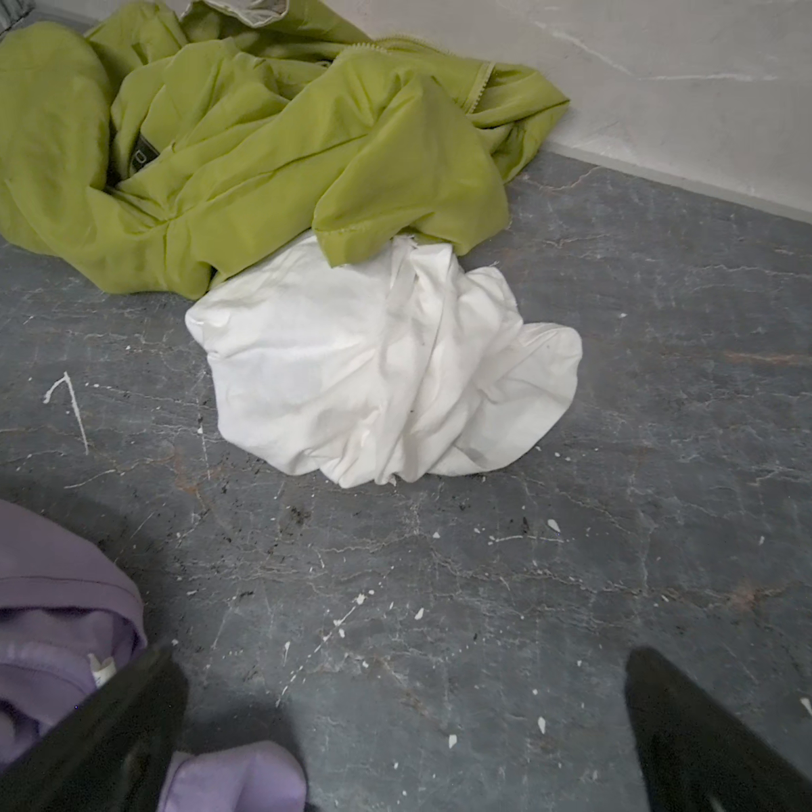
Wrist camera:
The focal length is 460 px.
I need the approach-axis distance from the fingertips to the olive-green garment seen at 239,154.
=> About 260 millimeters along the axis.
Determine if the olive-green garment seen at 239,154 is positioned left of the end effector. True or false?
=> true
